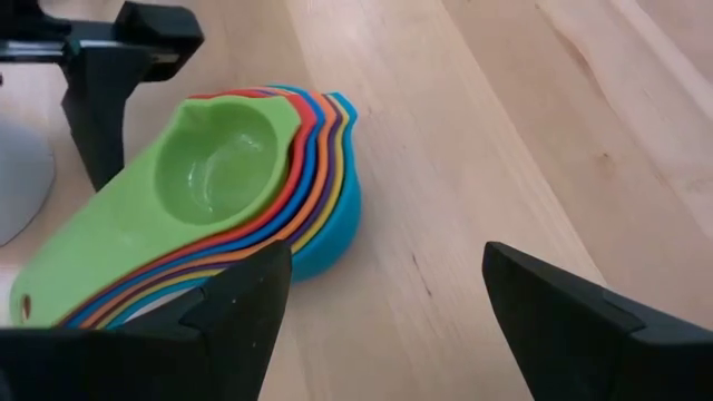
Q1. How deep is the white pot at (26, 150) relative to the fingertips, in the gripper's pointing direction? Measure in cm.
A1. 12.1 cm

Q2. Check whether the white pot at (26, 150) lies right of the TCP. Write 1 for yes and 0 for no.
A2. 0

